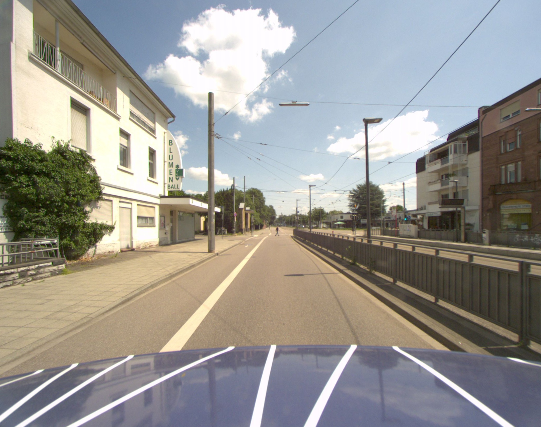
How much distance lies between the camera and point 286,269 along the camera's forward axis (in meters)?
9.23

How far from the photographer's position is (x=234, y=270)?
29.9ft

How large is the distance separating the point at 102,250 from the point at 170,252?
3.68 meters

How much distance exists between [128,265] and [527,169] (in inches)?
1301

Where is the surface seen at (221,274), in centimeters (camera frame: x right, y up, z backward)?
(-171, -217, -826)

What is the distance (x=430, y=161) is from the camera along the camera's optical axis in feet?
111

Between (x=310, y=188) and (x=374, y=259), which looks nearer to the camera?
(x=374, y=259)

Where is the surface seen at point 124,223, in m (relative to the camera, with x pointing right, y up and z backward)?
(-8.05, -0.61, -13.23)

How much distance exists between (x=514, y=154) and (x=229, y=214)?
33.1m

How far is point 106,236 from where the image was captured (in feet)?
38.2

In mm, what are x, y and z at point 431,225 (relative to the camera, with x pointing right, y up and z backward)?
(24627, -1980, -36008)

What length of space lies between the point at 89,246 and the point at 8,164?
14.6 ft

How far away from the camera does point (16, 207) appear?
25.0 feet

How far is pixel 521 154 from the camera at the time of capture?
22876 millimetres

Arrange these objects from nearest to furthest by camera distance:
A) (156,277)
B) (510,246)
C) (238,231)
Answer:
(156,277)
(510,246)
(238,231)

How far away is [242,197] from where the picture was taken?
55.8m

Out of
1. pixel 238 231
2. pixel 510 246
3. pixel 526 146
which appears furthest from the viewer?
pixel 238 231

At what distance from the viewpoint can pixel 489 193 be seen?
26.1m

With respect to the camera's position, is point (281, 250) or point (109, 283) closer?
point (109, 283)

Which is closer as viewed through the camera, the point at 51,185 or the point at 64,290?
the point at 64,290

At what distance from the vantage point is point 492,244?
48.9 feet

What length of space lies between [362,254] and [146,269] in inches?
307

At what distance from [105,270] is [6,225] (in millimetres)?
2954
